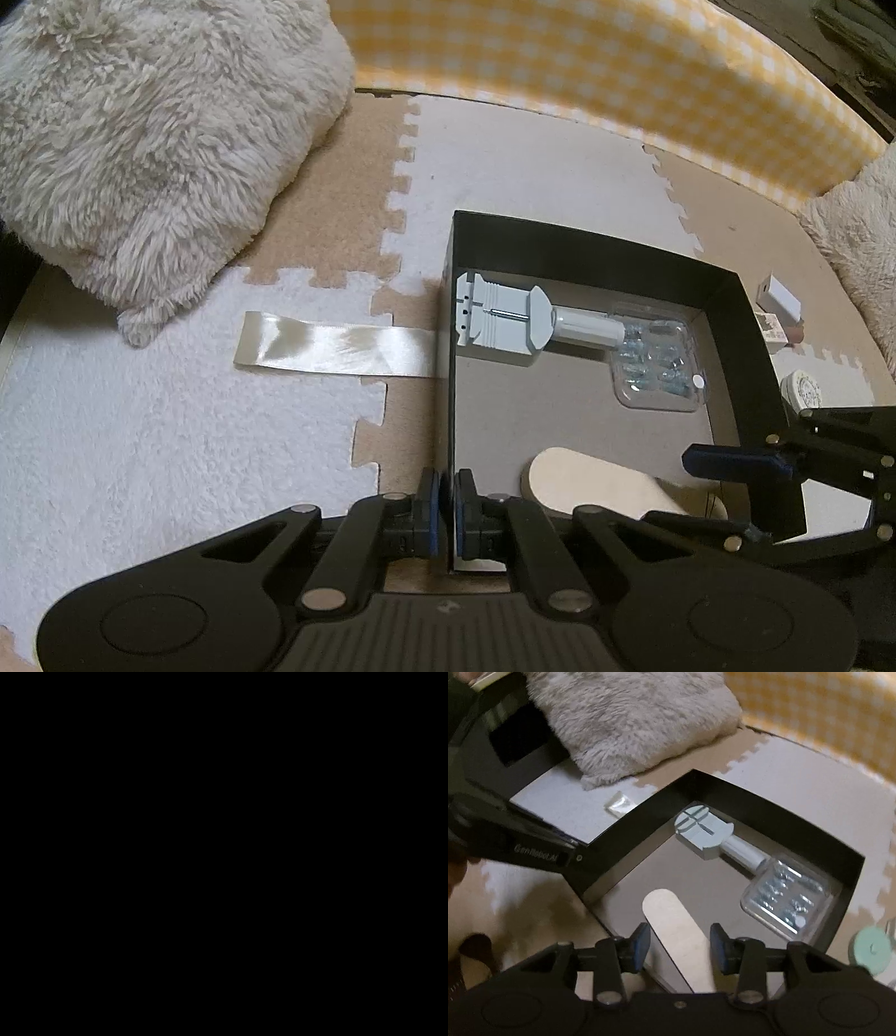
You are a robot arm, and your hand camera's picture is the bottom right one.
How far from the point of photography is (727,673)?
389mm

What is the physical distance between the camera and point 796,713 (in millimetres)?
363

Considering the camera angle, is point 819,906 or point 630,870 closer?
point 819,906

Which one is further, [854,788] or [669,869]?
[854,788]

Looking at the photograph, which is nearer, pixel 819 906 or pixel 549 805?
pixel 819 906

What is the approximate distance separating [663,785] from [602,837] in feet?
0.580

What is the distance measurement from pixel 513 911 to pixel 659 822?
0.695 ft

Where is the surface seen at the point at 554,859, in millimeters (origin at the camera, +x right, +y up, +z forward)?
(-71, -3, 133)

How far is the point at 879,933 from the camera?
0.518 ft

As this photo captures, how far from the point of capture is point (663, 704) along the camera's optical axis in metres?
0.318

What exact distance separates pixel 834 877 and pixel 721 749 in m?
0.309

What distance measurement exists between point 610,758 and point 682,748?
0.123 metres

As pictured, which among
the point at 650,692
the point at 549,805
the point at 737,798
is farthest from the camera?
the point at 549,805

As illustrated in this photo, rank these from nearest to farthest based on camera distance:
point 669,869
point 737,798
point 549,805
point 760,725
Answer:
point 737,798
point 669,869
point 549,805
point 760,725

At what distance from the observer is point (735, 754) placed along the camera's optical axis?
390 millimetres

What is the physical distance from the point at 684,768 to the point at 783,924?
285 millimetres

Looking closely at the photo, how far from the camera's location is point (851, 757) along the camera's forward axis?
0.335m

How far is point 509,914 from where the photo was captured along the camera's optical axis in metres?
0.247

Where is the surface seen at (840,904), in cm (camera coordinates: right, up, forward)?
(13.5, -3.8, 15.4)

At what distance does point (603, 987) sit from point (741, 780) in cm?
34.3

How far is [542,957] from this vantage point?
2.93 inches

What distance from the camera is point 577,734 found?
1.025 ft

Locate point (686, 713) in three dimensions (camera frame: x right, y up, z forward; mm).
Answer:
(21, 225, 339)
